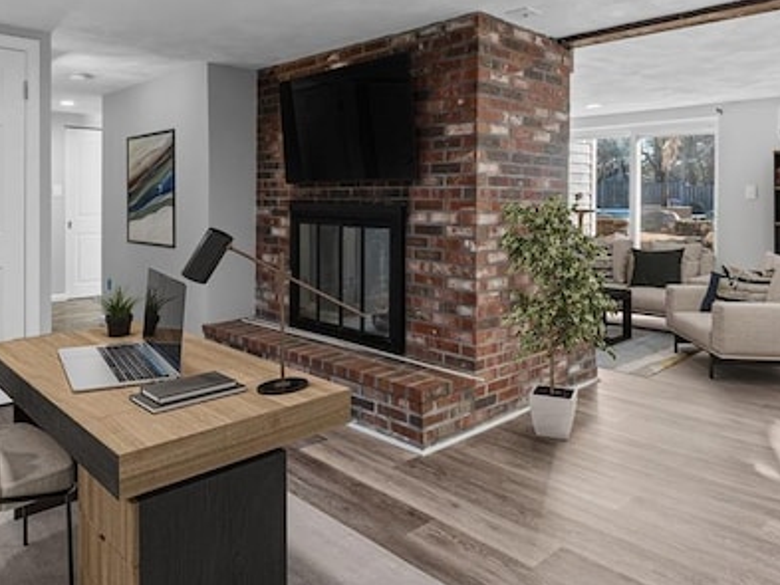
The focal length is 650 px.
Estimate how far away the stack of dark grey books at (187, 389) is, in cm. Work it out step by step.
Edge pixels: (130, 401), (238, 380)
Actual size ≈ 30.4 cm
Size in pixels = √((238 - 130)² + (401 - 380)²) = 110 px
Distance = focal length · actual size / size in pixels = 650 · 30.4 / 110 = 179.6 cm
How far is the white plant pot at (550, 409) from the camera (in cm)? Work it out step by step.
Edge pixels: (553, 387), (553, 440)
Actual size ≈ 27.4 cm
Size in pixels = 440 - 387 = 53 px
Distance = focal length · actual size / size in pixels = 650 · 27.4 / 53 = 336.0 cm
